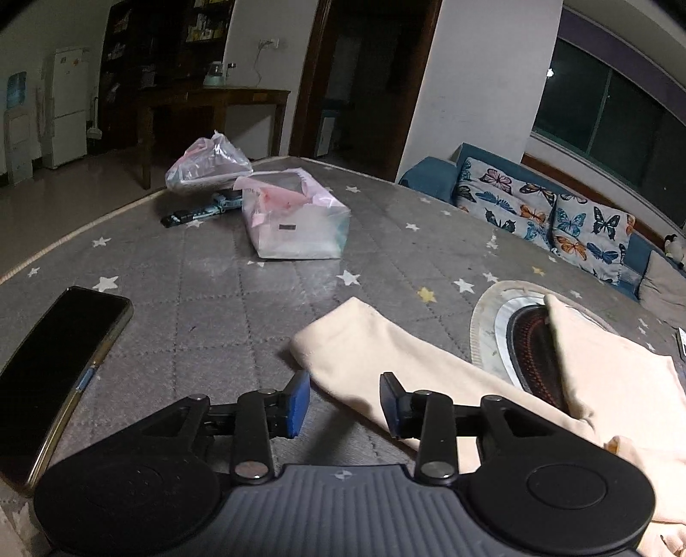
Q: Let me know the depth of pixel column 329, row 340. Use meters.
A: That's 0.20 m.
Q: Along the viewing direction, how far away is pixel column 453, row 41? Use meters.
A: Depth: 1.43 m.
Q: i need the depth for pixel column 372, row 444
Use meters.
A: Its depth is about 0.17 m.
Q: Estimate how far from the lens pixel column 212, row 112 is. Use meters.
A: About 1.67 m.
